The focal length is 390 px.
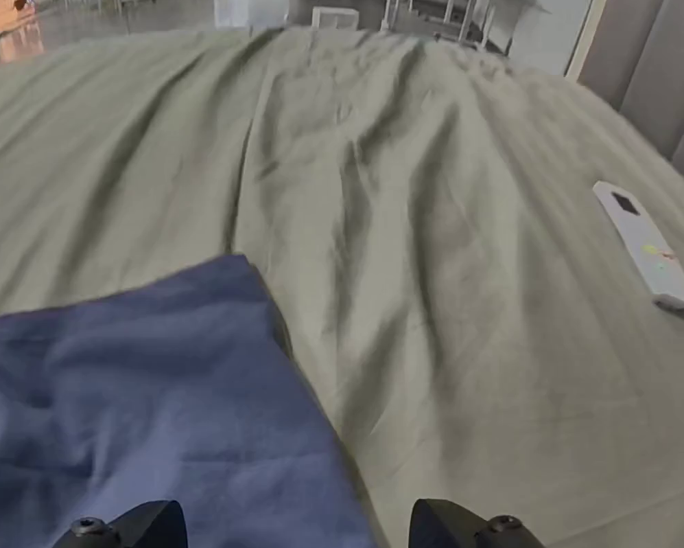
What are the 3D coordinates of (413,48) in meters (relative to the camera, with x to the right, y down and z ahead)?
(0.123, -0.374, 0.579)

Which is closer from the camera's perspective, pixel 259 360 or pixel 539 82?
pixel 259 360

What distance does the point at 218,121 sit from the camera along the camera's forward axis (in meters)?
0.312

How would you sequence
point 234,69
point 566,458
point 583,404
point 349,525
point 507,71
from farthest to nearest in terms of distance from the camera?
point 507,71, point 234,69, point 583,404, point 566,458, point 349,525

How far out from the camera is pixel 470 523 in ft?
0.266

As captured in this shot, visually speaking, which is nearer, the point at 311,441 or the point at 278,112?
the point at 311,441

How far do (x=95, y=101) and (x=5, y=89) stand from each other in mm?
269

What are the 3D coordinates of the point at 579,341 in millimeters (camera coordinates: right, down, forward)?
(139, 34, 199)

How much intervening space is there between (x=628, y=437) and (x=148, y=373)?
24.2 cm

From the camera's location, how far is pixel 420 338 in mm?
183

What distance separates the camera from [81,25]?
316.0cm

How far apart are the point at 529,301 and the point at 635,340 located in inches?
3.42

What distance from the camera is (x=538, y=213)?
10.99 inches

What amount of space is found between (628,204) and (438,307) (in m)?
0.281

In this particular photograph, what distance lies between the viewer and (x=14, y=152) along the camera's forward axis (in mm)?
270

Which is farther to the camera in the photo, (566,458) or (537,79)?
(537,79)

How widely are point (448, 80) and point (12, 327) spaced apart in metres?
0.529

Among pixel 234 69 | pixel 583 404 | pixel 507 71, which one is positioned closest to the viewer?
pixel 583 404

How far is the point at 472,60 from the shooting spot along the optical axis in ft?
1.950

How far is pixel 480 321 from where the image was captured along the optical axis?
196 mm

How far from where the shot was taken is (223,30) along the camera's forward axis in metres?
0.571

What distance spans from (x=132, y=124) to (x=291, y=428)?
0.306m

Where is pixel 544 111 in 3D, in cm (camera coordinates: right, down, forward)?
(28.0, -23.1, 47.2)
